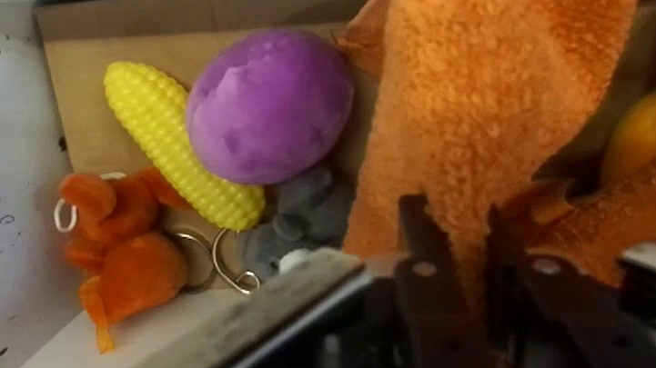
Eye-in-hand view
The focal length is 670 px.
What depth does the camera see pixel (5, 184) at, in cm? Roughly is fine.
29cm
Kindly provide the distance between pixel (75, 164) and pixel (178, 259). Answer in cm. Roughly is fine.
7cm
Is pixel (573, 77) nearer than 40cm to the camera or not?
yes
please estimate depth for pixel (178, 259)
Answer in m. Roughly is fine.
0.34m
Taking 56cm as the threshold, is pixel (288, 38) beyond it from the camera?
no
